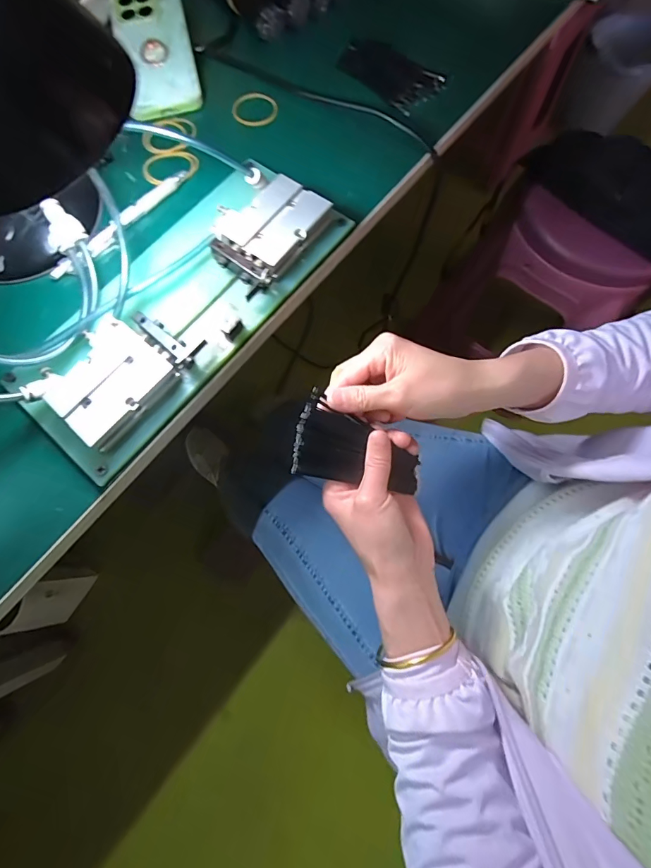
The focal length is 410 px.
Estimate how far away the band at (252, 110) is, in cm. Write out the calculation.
Endpoints: (231, 110), (279, 110)
Physical size ≈ 4.8 cm
Size in the image = 279 - 231 = 48 px
Distance from the camera = focal length · physical size / size in the image = 410 · 4.8 / 48 = 41.0 cm
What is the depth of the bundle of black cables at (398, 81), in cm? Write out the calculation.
Endpoints: (346, 47), (434, 96)
Physical size ≈ 10.1 cm
Size in the image = √((434 - 346)² + (96 - 47)²) = 101 px
Distance from the camera = focal length · physical size / size in the image = 410 · 10.1 / 101 = 41.0 cm
